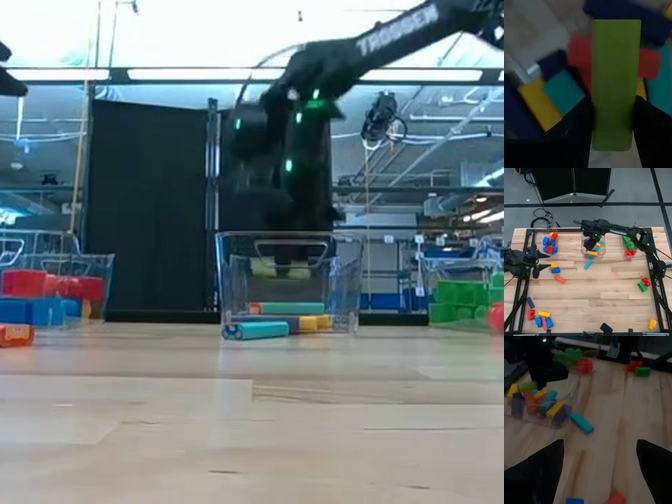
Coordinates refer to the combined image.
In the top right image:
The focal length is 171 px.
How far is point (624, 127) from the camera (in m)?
0.094
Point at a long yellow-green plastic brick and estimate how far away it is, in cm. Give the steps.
Position in the image: (615, 79)
Endpoints: (610, 150), (616, 19)
Span in pixels = sqrt((616 - 610)**2 + (150 - 19)**2) = 131 px
True span ~ 7.2 cm
Depth = focal length * true span / span in pixels = 171 * 7.2 / 131 = 9.4 cm
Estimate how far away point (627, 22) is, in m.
0.081
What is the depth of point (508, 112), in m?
0.159
